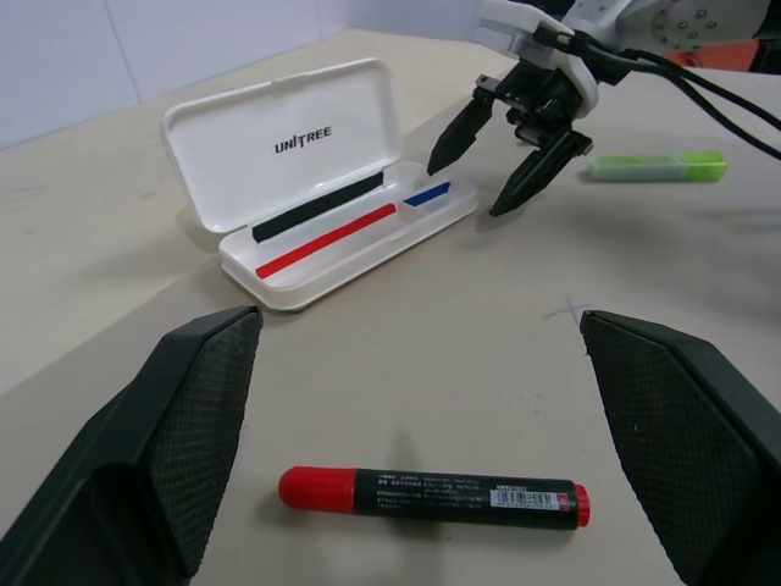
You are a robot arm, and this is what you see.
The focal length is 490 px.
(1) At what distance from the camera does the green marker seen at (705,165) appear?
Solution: The camera is 37 cm from the green marker seen at (705,165).
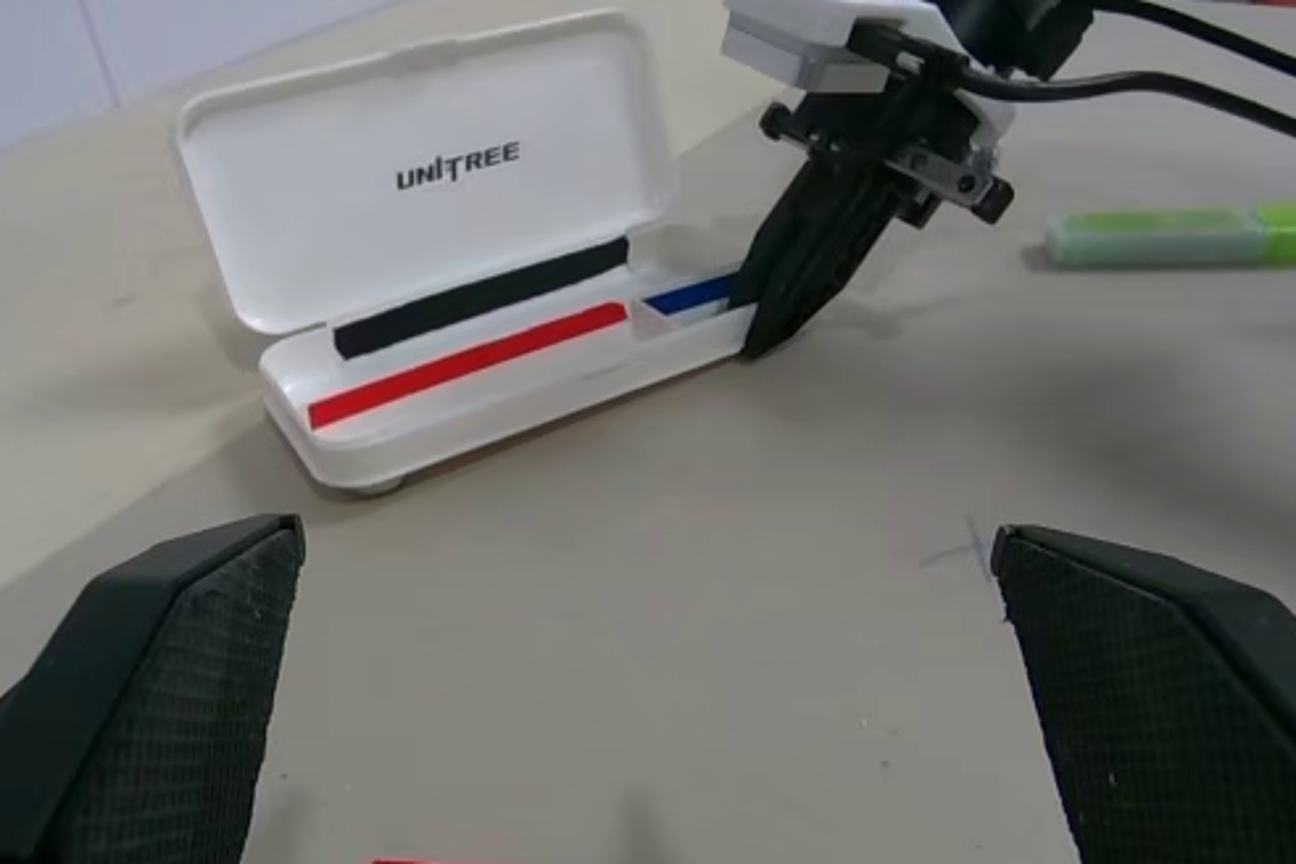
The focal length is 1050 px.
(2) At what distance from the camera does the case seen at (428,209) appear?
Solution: The camera is 36 cm from the case seen at (428,209).
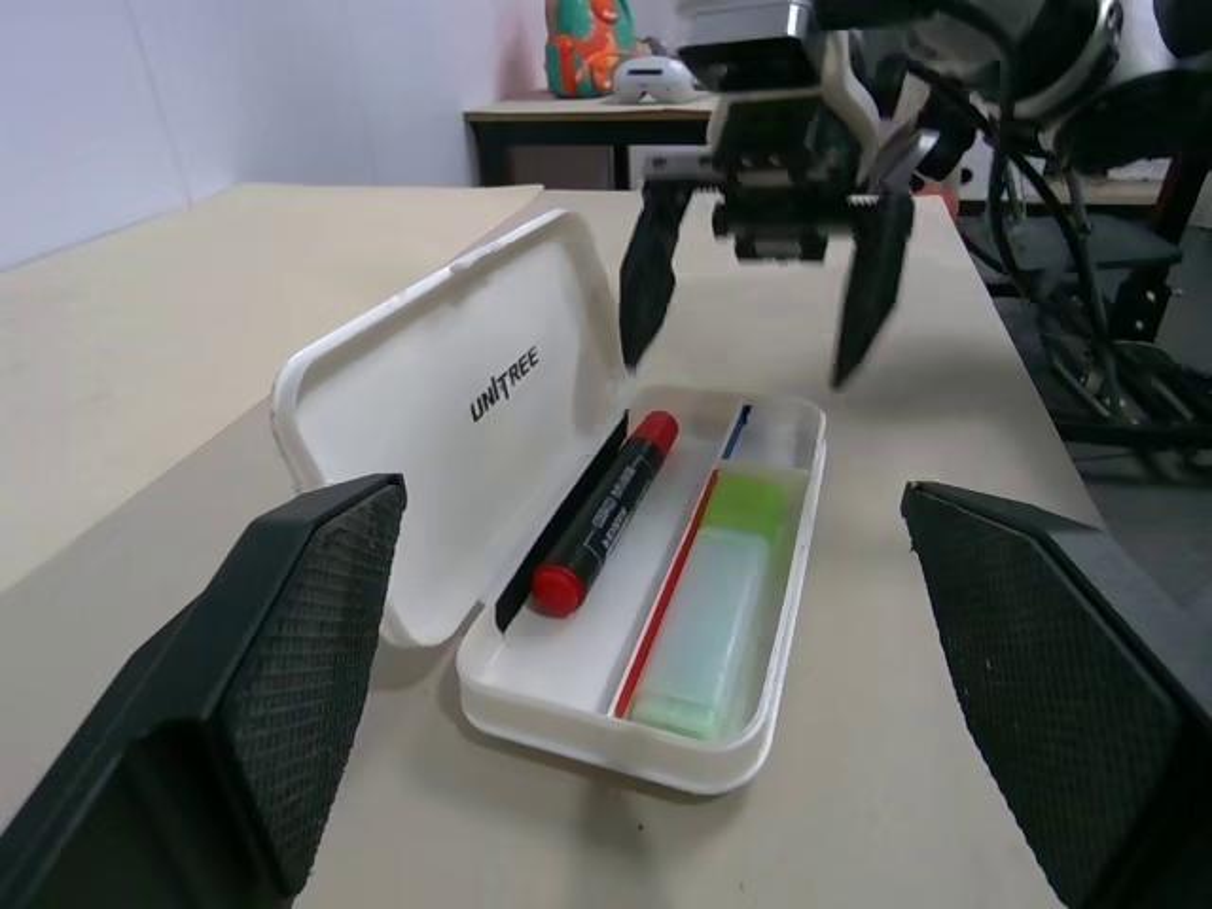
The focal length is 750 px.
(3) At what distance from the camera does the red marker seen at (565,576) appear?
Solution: The camera is 22 cm from the red marker seen at (565,576).
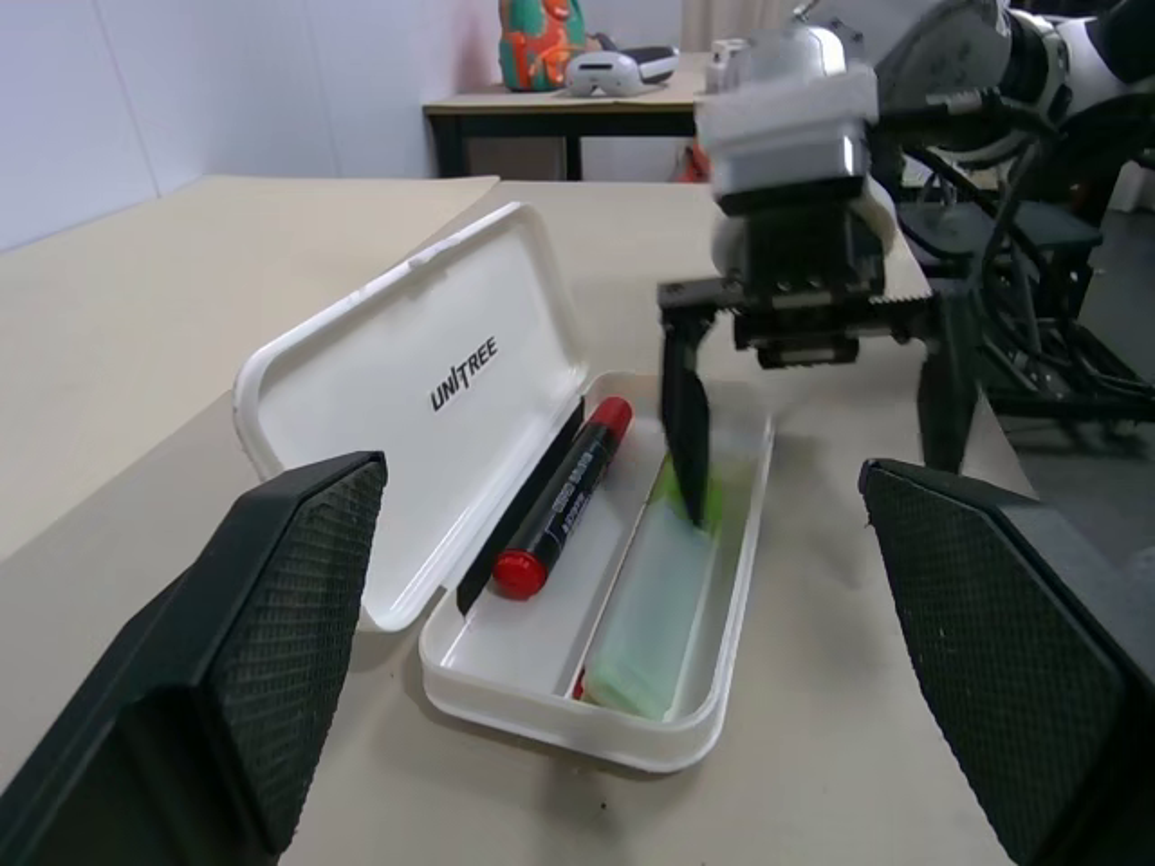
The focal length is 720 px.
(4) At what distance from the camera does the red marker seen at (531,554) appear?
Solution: The camera is 21 cm from the red marker seen at (531,554).
